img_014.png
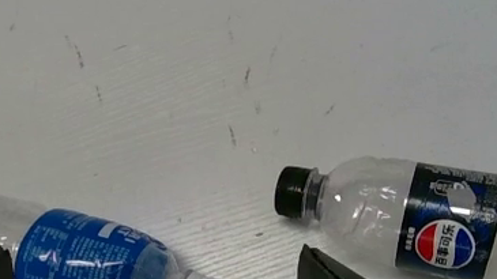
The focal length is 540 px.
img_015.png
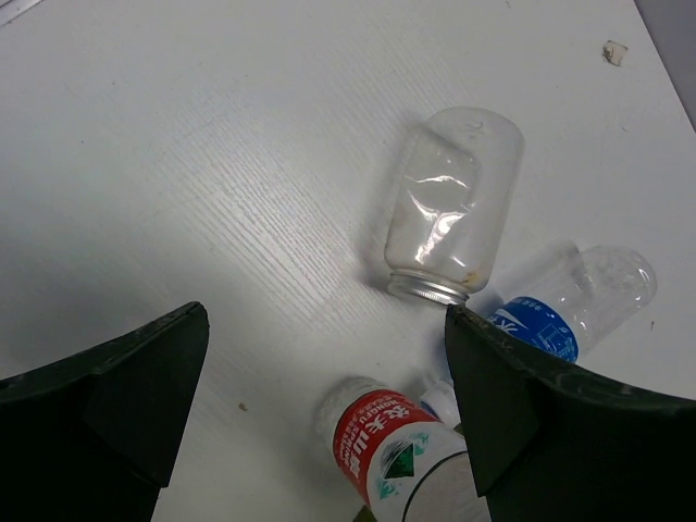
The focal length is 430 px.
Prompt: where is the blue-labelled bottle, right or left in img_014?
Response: left

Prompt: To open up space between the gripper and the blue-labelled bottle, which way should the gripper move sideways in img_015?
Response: left

